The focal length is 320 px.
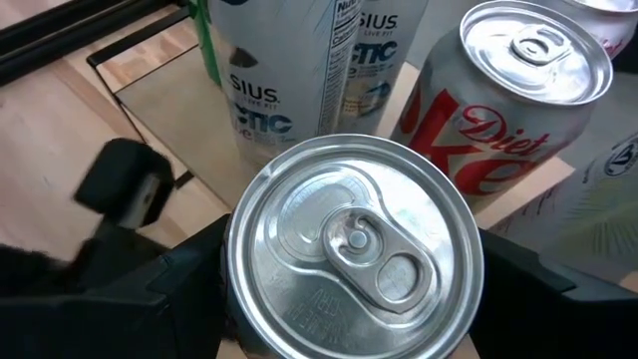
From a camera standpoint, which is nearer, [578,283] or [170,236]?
[578,283]

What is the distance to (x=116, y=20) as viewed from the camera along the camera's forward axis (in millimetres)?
471

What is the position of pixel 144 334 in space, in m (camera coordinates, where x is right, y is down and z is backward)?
(-0.029, 0.026, -0.053)

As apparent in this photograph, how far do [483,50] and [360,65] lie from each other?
0.226 feet

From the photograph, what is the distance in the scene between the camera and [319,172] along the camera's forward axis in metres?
0.08

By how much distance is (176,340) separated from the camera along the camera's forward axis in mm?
63

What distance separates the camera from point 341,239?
0.07m

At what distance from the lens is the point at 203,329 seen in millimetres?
75

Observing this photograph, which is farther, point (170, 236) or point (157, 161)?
point (170, 236)

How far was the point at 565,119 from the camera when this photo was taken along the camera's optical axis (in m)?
0.11

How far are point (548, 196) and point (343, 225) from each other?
7.6 cm

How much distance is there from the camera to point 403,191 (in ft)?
0.25

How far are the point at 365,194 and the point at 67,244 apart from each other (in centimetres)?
37.1

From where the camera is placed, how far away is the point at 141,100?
24.1cm

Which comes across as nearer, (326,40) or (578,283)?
(578,283)

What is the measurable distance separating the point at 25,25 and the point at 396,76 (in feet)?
1.77

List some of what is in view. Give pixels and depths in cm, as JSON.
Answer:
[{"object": "silver-topped aluminium beverage can", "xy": [355, 244], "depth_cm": 7.0}, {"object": "tall white can", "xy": [289, 69], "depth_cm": 10.9}, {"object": "Diet Coke can", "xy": [508, 90], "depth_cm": 10.5}]

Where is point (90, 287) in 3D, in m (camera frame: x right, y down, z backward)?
(-0.096, 0.047, -0.135)
